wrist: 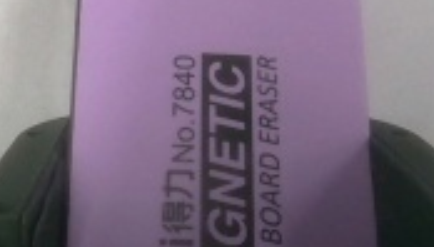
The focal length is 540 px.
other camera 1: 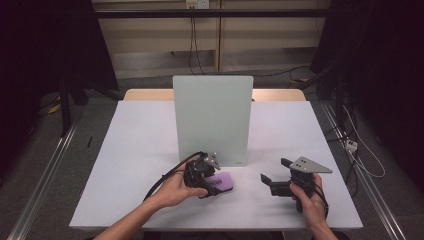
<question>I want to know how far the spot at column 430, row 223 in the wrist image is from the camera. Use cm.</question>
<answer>7.2</answer>
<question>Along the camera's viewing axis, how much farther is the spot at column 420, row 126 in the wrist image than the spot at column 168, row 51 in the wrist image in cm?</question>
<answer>5.1</answer>
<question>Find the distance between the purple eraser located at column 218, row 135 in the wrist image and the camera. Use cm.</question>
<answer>7.8</answer>
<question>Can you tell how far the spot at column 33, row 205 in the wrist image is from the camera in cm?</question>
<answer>6.7</answer>
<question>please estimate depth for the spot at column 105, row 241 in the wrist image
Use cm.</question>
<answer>7.2</answer>
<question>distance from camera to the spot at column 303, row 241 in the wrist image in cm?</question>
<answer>7.7</answer>
